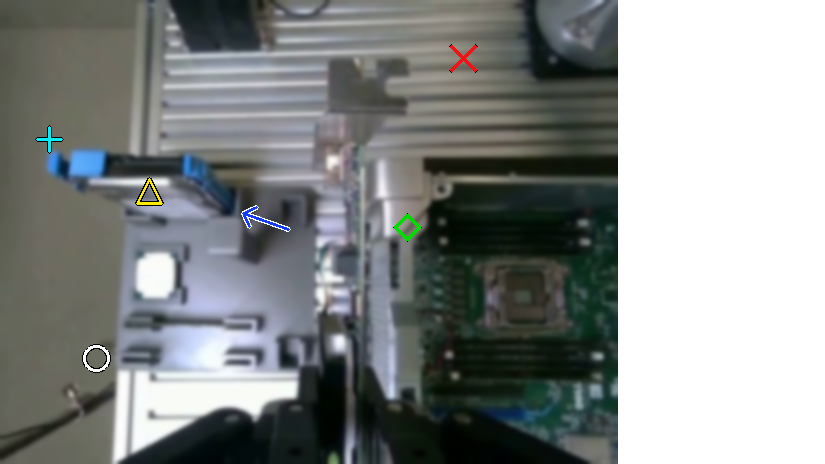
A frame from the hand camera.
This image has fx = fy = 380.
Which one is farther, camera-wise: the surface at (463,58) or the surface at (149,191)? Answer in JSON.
{"result": "surface at (463,58)"}
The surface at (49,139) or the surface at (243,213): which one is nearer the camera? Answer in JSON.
{"result": "surface at (243,213)"}
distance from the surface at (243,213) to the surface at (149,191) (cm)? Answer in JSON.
{"result_cm": 13.5}
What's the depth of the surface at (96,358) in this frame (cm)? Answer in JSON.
{"result_cm": 125.9}
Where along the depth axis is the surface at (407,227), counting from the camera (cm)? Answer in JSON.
{"result_cm": 27.2}
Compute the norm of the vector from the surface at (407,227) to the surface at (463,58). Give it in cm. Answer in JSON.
{"result_cm": 31.1}
